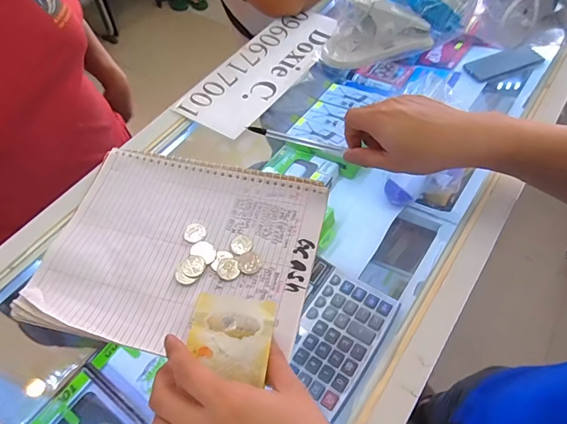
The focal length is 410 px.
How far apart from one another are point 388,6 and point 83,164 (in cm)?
52.0

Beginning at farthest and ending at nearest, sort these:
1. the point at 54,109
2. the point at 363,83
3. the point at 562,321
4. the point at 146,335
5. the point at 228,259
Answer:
the point at 562,321
the point at 363,83
the point at 54,109
the point at 228,259
the point at 146,335

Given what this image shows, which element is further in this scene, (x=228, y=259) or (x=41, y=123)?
(x=41, y=123)

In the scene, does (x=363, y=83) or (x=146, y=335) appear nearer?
(x=146, y=335)

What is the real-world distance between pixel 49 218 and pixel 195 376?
0.860 ft

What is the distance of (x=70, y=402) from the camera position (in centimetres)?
57.9

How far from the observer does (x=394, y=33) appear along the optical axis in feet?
1.71

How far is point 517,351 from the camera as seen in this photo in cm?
149.7

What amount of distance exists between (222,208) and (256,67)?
239mm

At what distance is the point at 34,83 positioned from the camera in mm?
604

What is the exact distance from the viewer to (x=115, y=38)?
2491 millimetres

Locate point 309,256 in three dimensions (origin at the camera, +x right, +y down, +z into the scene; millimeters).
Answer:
(24, 42, 390)

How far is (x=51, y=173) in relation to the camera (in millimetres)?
643

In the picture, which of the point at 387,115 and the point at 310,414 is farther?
the point at 387,115

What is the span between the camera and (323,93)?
0.88m

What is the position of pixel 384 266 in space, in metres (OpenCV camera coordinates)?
(0.223, 0.121, 0.904)

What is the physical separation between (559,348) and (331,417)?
1.37m

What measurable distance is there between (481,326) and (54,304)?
1552 millimetres

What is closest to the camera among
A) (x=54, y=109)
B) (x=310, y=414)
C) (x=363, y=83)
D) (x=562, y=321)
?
(x=310, y=414)

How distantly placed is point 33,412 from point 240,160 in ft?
1.72

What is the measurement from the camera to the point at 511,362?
148.3 centimetres

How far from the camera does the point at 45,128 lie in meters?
0.63

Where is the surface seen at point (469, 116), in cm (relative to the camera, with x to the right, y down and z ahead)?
(17.4, -8.9, 38.3)
